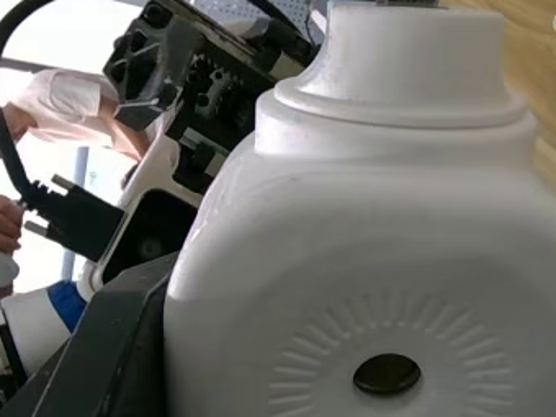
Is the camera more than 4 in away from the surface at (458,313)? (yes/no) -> No
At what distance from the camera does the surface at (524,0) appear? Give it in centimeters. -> The camera is 50.0 cm from the surface at (524,0).
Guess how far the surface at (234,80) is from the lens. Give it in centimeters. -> Its depth is about 20.0 cm.
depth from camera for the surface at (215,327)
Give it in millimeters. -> 73 mm from the camera.
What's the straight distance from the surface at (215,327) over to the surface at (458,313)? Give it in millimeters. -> Roughly 28 mm in a straight line.
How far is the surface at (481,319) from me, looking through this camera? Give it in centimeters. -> The camera is 7.2 cm from the surface at (481,319).
